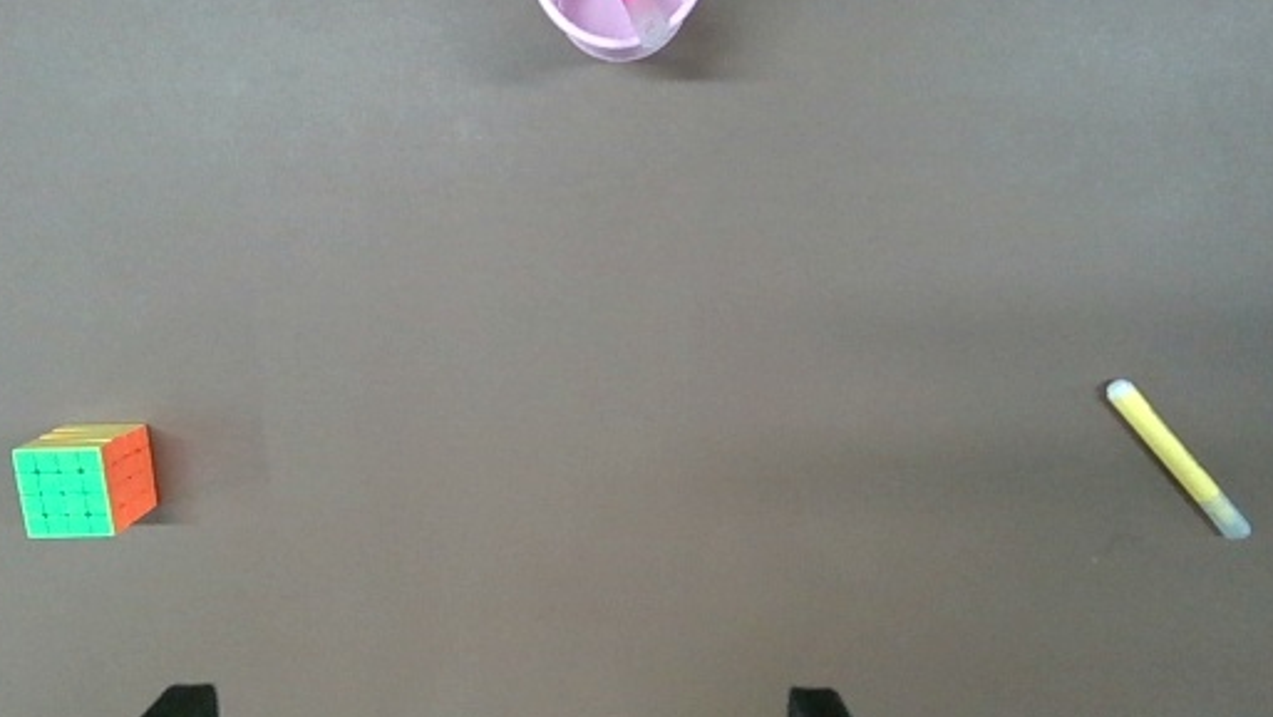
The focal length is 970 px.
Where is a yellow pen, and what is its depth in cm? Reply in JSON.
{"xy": [1122, 398], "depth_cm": 59.4}
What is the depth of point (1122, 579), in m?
0.630
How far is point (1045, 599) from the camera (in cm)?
63.6
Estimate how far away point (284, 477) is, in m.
0.654
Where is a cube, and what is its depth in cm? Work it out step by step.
Pixel: (88, 475)
Endpoints: (78, 424), (92, 538)
Size in the image = √((92 − 78)² + (538 − 424)²) = 115 px
Real size ≈ 7.7 cm
Distance from the camera = focal length × real size / size in the image = 970 × 7.7 / 115 = 64.9 cm
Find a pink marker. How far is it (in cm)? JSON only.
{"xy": [643, 8], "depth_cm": 47.8}
